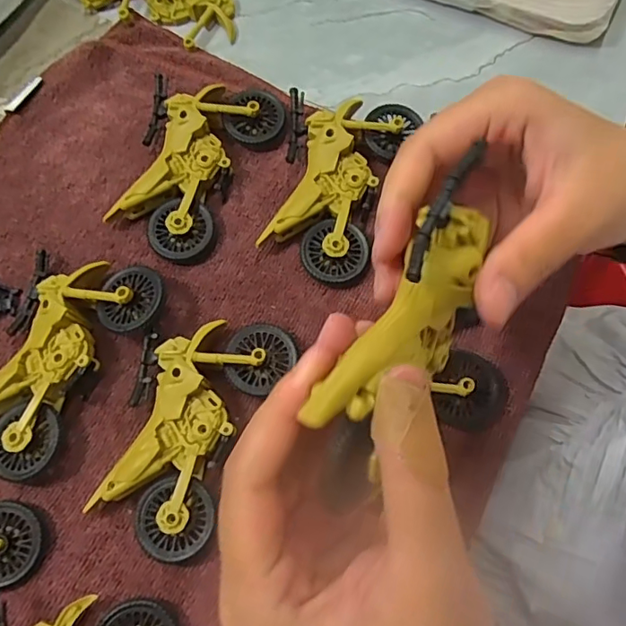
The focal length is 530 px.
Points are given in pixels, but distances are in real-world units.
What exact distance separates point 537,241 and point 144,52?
28.6cm

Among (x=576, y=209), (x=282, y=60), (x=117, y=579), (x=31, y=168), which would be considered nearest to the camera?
(x=576, y=209)

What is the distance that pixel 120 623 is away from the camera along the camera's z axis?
23.1 cm

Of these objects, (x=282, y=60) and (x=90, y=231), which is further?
(x=282, y=60)

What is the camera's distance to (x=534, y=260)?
17.0cm

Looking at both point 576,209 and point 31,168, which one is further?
point 31,168

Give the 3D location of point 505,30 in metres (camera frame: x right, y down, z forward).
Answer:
(0.130, -0.190, 0.357)

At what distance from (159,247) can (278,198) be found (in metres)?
0.074

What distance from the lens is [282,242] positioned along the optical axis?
30.0 cm

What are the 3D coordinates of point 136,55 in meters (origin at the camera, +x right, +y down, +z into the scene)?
(-0.112, -0.164, 0.338)

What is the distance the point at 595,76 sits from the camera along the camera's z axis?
346 millimetres

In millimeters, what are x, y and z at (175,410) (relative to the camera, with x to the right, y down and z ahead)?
(-66, 47, 253)

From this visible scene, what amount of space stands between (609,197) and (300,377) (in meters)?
0.120

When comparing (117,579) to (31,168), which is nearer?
(117,579)

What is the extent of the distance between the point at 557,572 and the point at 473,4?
353 mm

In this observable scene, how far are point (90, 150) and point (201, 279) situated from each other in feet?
0.366

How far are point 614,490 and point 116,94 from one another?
0.374 m

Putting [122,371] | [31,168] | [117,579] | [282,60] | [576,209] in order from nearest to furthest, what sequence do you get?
[576,209] → [117,579] → [122,371] → [31,168] → [282,60]

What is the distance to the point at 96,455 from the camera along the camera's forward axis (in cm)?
26.3

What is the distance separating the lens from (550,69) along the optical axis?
1.152 feet

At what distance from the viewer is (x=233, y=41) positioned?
1.167 ft

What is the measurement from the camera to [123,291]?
0.264 metres

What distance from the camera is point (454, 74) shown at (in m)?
0.346
